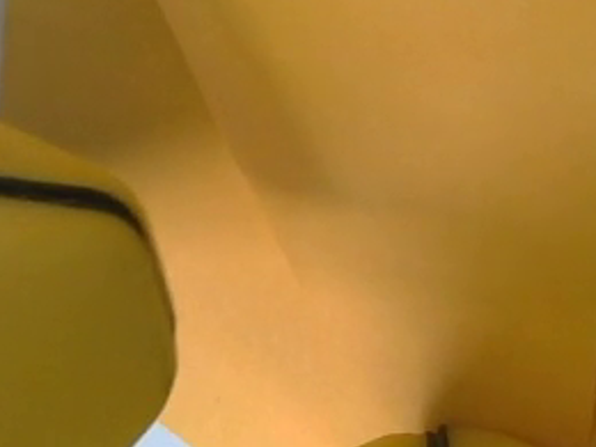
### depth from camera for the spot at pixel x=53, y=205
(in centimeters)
approx. 6.7cm

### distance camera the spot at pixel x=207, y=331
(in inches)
approx. 4.6in

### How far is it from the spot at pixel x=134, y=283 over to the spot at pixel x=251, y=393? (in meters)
approx. 0.050m

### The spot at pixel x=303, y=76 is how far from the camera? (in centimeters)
approx. 9.2cm

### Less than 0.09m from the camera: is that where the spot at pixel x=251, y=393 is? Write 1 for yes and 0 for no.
0

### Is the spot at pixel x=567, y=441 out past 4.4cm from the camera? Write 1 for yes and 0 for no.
1

